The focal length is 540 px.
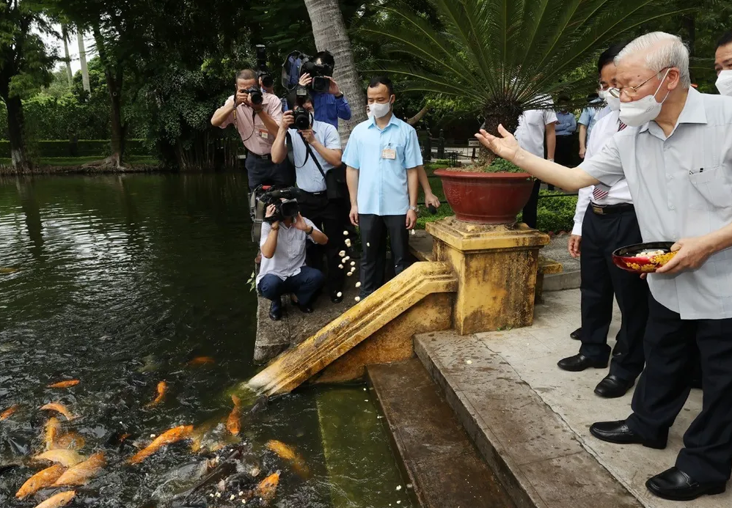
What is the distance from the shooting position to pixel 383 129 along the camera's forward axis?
14.8 feet

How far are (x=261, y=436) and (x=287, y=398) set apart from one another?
475 mm

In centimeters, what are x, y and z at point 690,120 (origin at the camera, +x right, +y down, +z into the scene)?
(124, -51, 202)

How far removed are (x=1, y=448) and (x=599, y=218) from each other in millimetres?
4133

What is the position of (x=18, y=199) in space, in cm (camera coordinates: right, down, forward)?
(-1046, -166, 1648)

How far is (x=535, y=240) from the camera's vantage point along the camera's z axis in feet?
12.5

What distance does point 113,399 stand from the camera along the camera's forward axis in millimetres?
4209

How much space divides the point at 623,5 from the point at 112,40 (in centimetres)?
844

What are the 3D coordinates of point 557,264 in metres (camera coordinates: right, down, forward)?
(1.58, 0.08, 4.39)

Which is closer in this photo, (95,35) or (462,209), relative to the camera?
(462,209)

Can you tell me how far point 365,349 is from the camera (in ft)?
13.4

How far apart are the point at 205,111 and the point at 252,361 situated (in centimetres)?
2120

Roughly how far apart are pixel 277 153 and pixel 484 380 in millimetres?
2796

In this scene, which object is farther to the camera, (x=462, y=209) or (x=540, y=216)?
(x=540, y=216)

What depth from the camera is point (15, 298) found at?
6.80 metres

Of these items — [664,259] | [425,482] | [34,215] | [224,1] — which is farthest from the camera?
[34,215]

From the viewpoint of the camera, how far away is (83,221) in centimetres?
1224

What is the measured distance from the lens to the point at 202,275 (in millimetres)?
7647

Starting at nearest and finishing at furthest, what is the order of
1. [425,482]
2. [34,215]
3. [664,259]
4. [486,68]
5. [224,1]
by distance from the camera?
[664,259], [425,482], [486,68], [224,1], [34,215]

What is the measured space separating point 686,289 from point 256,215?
3918 millimetres

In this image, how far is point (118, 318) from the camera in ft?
19.7

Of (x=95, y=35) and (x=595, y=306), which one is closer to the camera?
(x=595, y=306)

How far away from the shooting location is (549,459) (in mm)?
2522
